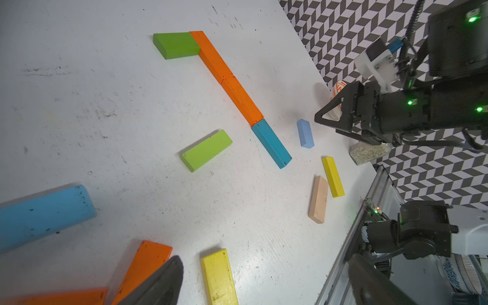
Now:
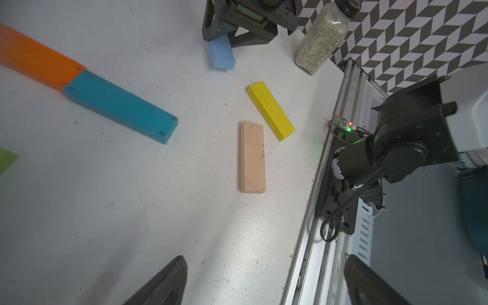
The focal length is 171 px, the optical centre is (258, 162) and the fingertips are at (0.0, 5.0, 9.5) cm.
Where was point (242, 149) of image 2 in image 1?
[316, 191]
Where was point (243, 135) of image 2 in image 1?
[318, 183]
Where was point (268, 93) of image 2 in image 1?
[334, 165]
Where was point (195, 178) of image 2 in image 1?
[288, 194]
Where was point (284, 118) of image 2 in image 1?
[340, 184]
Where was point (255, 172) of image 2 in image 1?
[320, 208]
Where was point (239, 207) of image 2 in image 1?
[305, 225]
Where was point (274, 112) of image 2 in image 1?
[335, 178]
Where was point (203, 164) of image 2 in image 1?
[294, 189]
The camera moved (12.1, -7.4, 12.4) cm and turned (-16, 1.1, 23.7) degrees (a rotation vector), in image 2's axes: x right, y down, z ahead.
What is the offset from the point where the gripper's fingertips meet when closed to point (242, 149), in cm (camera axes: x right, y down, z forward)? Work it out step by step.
In image 1: (316, 191)
Lens distortion: small
Without the rotation = (316, 191) rotated by (16, -1.1, -23.7) degrees = (310, 119)
Parallax in x = 310 - 242 = 68 px
Pixels from centre = 310 - 258 = 52 px
Depth = (focal length * move right - pixels from centre * move ahead) / parallax = (171 * 12.1 - 52 * 12.4) / 68 = (2069.1 - 644.8) / 68 = 1424.3 / 68 = 20.9 cm
Right of the camera = (x - centre x) * depth / focal length = (242 - 258) * 20.9 / 171 = -2.0 cm
Down from the camera = (y - centre y) * depth / focal length = (149 - 162) * 20.9 / 171 = -1.6 cm
From the fingertips = (right, down, depth) - fingertips = (-2.0, -1.6, 20.9) - (0.0, 5.0, 9.5) = (-2.0, -6.6, 11.4) cm
Between the fingers? no
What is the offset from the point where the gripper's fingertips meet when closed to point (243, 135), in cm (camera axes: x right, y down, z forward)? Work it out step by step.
In image 1: (318, 183)
Lens distortion: small
Without the rotation = (318, 183) rotated by (16, -1.1, -23.7) degrees = (309, 110)
Parallax in x = 309 - 243 = 66 px
Pixels from centre = 309 - 258 = 51 px
Depth = (focal length * move right - pixels from centre * move ahead) / parallax = (171 * 12.1 - 51 * 12.4) / 66 = (2069.1 - 632.4) / 66 = 1436.7 / 66 = 21.8 cm
Right of the camera ~ -1.9 cm
Down from the camera ~ -3.2 cm
From the fingertips = (right, down, depth) - fingertips = (-1.9, -3.2, 21.8) - (0.0, 5.0, 9.5) = (-1.9, -8.2, 12.3) cm
Between the fingers? no
